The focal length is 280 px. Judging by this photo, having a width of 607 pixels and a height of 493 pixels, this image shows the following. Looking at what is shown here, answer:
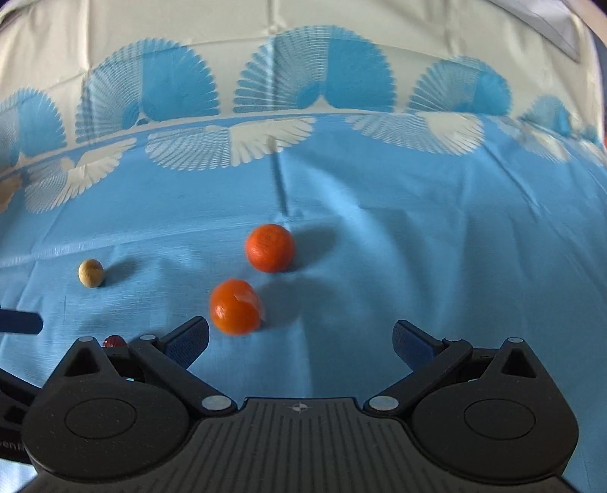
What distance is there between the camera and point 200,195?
0.277 m

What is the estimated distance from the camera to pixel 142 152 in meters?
0.360

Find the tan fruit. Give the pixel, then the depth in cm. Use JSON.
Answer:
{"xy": [90, 273], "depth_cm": 19.4}

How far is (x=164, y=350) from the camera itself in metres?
0.086

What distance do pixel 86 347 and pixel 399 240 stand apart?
219 millimetres

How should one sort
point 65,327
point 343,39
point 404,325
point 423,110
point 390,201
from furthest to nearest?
point 423,110
point 343,39
point 390,201
point 65,327
point 404,325

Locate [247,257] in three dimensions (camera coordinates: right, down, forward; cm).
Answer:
(-4.0, 0.2, 20.7)

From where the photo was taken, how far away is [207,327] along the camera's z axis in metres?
0.122

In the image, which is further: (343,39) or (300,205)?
(343,39)

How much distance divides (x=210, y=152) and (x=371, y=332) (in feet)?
0.972

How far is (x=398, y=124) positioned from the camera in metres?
0.381

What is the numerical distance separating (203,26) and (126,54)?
132mm

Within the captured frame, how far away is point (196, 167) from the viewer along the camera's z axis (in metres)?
0.318

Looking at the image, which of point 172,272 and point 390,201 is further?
point 390,201

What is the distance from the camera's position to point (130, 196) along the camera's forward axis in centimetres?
28.9

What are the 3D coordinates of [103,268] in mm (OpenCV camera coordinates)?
(-176, 12, 207)

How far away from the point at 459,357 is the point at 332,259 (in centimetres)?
14.4

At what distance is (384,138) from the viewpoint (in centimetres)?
35.1
